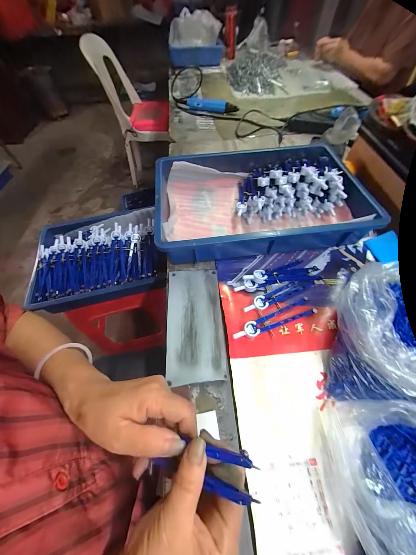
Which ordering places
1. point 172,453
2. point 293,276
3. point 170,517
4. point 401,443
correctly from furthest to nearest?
point 293,276 > point 401,443 > point 172,453 > point 170,517

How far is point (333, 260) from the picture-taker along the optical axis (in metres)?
0.42

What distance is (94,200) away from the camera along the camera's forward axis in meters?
1.51

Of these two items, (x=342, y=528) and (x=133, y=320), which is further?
(x=133, y=320)

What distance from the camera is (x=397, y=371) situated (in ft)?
0.76

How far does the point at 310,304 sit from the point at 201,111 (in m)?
0.85

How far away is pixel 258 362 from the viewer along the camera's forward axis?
1.050 feet

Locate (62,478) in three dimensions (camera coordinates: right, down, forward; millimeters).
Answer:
(-125, 173, 176)

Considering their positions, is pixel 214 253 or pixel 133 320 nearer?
pixel 214 253

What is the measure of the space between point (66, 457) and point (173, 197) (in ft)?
1.58

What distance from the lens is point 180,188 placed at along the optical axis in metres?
0.53

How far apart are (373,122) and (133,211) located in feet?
2.13

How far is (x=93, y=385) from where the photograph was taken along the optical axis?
215mm

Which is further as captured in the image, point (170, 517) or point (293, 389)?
point (293, 389)

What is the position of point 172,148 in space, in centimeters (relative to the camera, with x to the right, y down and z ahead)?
(-12.0, -43.7, 69.5)

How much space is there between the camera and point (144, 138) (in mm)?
1268

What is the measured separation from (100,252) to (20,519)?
1.584 feet

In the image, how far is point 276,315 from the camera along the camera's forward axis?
14.07 inches

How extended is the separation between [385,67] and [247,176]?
1.10 meters

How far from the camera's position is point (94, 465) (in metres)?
0.21

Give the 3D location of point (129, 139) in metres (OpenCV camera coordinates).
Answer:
(-0.522, -0.917, 1.360)

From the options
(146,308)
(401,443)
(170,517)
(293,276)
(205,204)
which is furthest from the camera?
(146,308)

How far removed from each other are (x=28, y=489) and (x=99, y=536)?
8.3 cm
